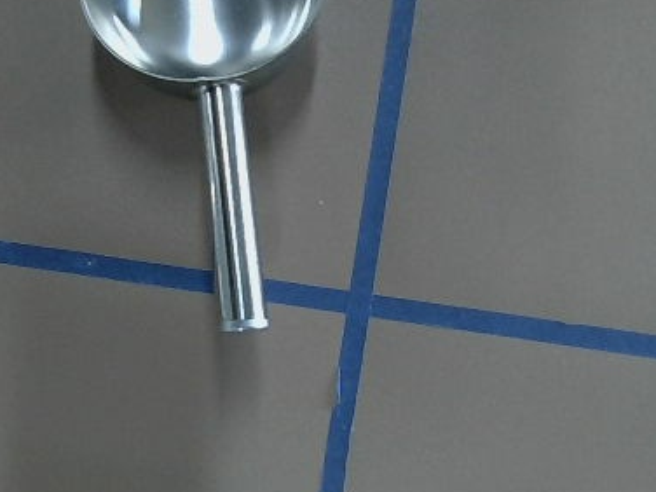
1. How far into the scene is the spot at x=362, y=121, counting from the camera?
35.3 cm
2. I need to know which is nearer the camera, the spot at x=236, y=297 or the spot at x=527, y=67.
the spot at x=236, y=297
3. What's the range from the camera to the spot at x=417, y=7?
35.7 cm
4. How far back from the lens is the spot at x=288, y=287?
34.9 cm
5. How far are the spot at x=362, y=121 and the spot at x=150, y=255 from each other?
10.9 cm
